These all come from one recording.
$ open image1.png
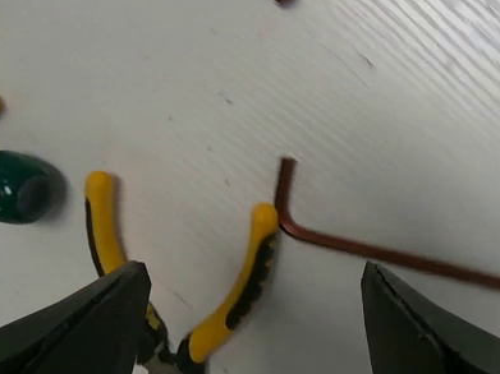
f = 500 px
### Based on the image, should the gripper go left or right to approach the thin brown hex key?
right

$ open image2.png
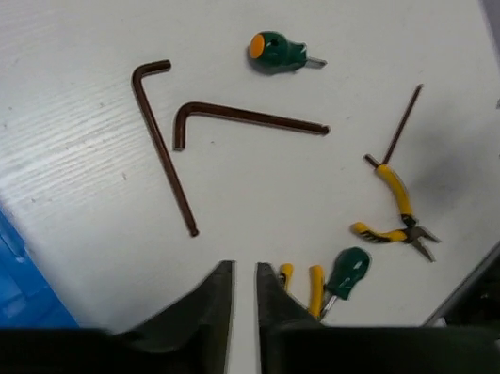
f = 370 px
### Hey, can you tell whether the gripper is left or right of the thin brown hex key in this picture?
right

